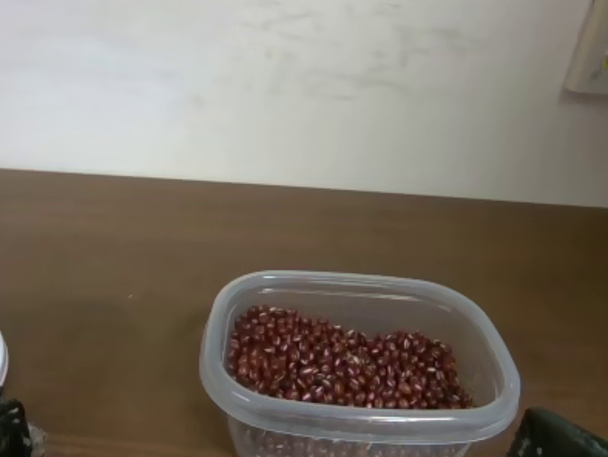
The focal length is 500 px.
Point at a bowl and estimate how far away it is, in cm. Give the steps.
Pixel: (303, 440)
Opposite edges: (200, 371), (520, 387)
Apparent size = sqrt((520 - 200)**2 + (387 - 371)**2) = 320 px
Actual size ~ 15.6 cm
Depth = focal length * actual size / apparent size = 500 * 15.6 / 320 = 24.4 cm
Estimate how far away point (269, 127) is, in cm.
59.8
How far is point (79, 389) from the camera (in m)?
0.32
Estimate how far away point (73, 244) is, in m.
0.48
